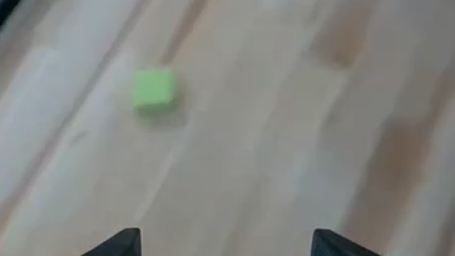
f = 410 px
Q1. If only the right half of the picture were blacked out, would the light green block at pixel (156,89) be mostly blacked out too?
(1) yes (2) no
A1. (2)

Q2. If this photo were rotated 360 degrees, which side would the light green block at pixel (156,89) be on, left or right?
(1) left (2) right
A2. (1)

